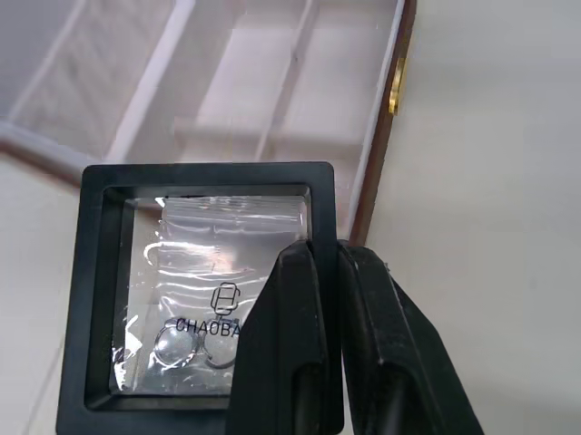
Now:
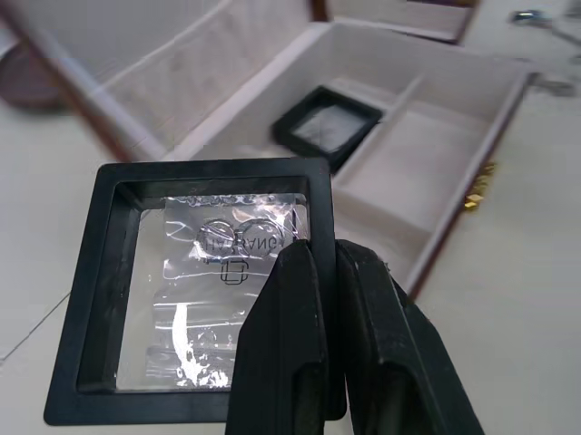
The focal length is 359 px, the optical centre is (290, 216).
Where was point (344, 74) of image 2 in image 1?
[244, 11]
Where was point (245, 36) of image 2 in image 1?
[130, 11]
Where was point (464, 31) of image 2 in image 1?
out of view
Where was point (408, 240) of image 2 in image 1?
[347, 155]
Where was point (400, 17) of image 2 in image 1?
out of view
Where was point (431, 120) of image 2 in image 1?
[339, 31]
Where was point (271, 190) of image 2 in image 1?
moved
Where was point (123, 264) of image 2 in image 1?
on the gripper
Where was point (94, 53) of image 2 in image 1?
out of view
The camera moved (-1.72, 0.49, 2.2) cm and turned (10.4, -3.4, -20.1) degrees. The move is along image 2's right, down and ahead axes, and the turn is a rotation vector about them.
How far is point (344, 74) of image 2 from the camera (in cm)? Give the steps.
In image 1: (244, 11)
Lens distortion: small
Corrected for the turn = (244, 11) rotated by (-10.4, 3.4, 20.1) degrees = (324, 90)
Parallax in x = 324 − 344 = -20 px
Pixels from centre = 324 − 290 = 34 px
Depth = (focal length × move right − pixels from centre × move ahead) / parallax = (359 × (-1.72) − 34 × 2.2) / (-20) = (-617.48 − 74.8) / (-20) = -692.28 / (-20) = 34.6 cm
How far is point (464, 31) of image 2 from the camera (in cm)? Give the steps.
In image 1: out of view, so can't triangulate
Depth by eye ≈ 36.3 cm
